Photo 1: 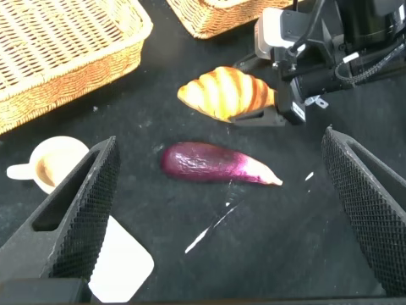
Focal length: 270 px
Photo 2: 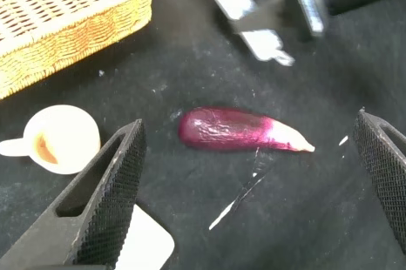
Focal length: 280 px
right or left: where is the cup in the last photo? left
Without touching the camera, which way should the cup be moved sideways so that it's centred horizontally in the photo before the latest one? right
